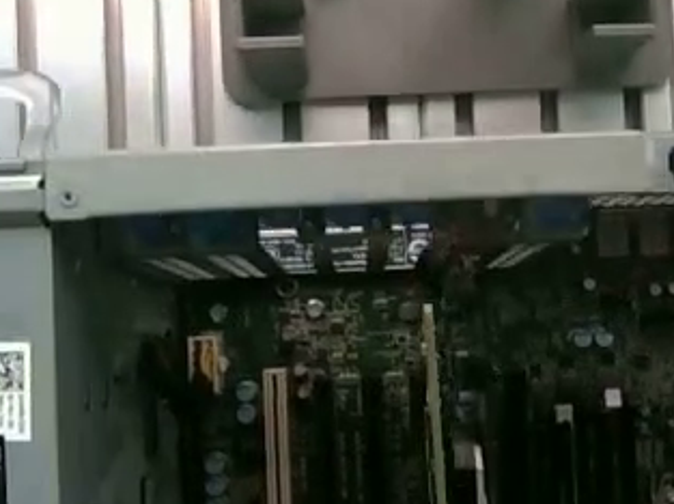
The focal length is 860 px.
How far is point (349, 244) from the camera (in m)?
0.280
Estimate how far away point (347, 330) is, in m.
0.371
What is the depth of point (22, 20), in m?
0.386
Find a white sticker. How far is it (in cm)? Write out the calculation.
Pixel: (7, 367)
Edge pixels: (6, 343), (6, 438)
Size in the image = 438 − 343 = 95 px
True size ≈ 2.5 cm
Distance from the camera = focal length × true size / size in the image = 860 × 2.5 / 95 = 22.6 cm
